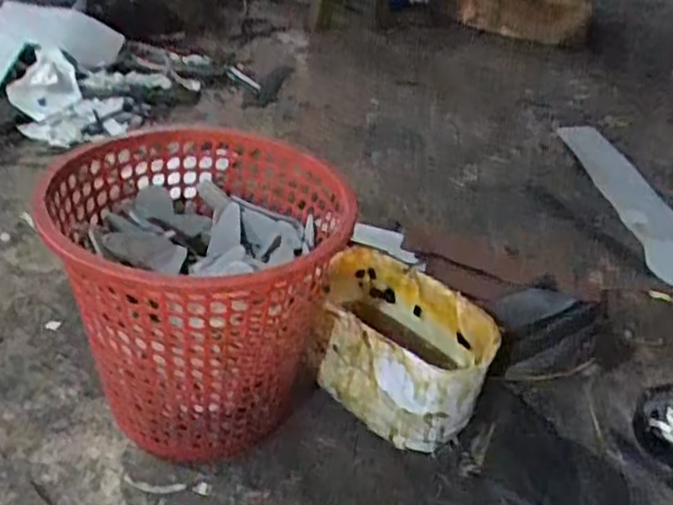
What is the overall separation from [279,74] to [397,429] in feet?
4.569

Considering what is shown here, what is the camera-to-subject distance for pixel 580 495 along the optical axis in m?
0.660

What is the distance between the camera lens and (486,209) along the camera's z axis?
3.706 ft

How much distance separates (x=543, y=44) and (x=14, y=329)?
987 mm

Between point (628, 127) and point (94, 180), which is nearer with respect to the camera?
point (94, 180)

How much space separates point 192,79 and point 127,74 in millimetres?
128

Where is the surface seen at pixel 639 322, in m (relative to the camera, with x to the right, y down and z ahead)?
(0.386, 0.090, 0.890)

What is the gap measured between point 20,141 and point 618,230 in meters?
0.957

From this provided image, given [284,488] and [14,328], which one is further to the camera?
[14,328]

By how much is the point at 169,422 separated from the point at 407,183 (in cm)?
61.7

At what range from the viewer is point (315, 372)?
2.369ft

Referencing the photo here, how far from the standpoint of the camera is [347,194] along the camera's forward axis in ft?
2.079

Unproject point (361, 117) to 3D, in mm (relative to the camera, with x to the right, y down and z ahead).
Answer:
(48, -255, 1334)

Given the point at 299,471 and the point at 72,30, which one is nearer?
the point at 299,471

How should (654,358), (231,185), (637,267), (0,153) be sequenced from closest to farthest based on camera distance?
(231,185)
(654,358)
(637,267)
(0,153)

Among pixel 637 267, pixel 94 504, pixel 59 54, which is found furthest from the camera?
pixel 59 54

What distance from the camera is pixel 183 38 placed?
165.5 centimetres

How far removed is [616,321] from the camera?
88.2 centimetres

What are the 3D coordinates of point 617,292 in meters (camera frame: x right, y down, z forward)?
(0.374, 0.053, 0.932)

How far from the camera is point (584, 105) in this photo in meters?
1.453

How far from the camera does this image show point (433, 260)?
0.967 m

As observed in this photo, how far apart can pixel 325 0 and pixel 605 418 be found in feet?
6.335

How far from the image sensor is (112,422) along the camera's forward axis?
0.683 m
